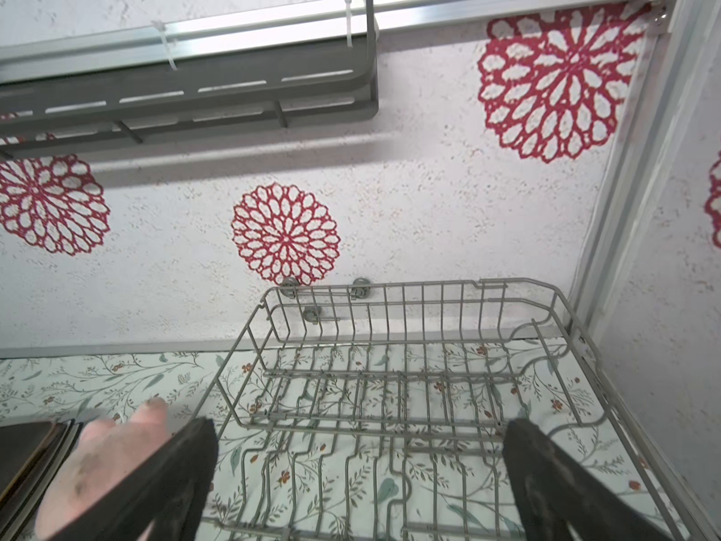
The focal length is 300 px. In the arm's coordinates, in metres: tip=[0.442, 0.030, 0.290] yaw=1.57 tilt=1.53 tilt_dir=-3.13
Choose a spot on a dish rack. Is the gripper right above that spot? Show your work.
Dish rack: at (369, 386)
Where the gripper would land: below the image
Error right in the image ≈ -0.021 m
Error up in the image ≈ 0.237 m
Image right, in the arm's axes = (cos(yaw), sin(yaw)) = (cos(1.57), sin(1.57)) = (0.001, 1.000)
Image up, in the arm's axes = (-sin(yaw), cos(yaw)) = (-1.000, 0.001)
Move = error right * image right + error up * image up = -0.021 * (0.001, 1.000) + 0.237 * (-1.000, 0.001) = (-0.237, -0.021) m
Target = tip + move = (0.442, 0.030) + (-0.237, -0.021) = (0.205, 0.009) m
Distance to move = sqrt((-0.237)^2 + (-0.021)^2) = 0.238 m
Lined up (within 0.02 m)? 0.238 >= 0.02, so no
